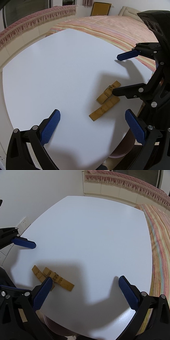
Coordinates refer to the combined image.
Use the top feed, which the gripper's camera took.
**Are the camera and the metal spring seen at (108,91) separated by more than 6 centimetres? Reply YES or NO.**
YES

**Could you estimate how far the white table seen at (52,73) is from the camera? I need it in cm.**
16.1 centimetres

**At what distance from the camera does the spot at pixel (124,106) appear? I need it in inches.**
4.9 inches

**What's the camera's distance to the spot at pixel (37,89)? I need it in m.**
0.139 metres

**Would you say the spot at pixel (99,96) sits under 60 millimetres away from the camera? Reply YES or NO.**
NO

